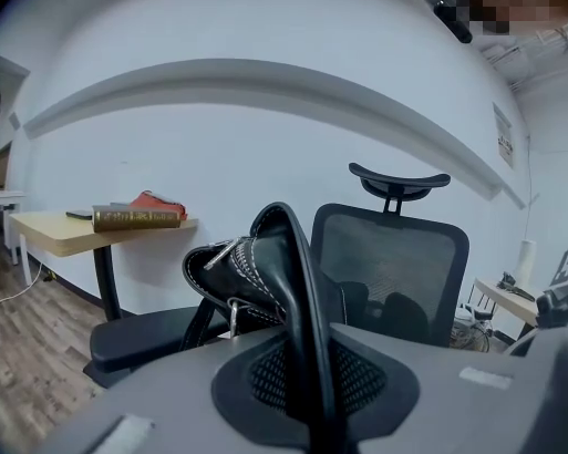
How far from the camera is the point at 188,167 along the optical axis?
2.419ft

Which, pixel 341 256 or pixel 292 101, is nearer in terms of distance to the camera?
pixel 341 256

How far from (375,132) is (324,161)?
33.8 cm

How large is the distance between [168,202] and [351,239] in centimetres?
66.6

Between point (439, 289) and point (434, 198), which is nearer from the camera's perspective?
point (439, 289)

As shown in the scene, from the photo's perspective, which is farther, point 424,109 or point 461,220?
point 461,220

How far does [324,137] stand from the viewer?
2.427ft

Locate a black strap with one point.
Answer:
[299, 328]

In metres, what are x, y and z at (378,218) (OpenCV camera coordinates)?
(0.328, -0.035, 0.531)

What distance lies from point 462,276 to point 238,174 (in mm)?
902

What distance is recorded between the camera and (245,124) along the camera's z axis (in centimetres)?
73.2

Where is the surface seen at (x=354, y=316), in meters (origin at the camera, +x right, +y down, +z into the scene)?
(0.175, 0.224, 0.359)

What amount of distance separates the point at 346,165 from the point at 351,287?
58.5 cm

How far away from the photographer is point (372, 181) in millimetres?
496

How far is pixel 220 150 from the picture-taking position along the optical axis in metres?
0.736

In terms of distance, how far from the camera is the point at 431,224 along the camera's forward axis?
432 mm

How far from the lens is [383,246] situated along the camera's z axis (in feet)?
1.511

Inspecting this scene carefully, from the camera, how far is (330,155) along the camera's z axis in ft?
2.441
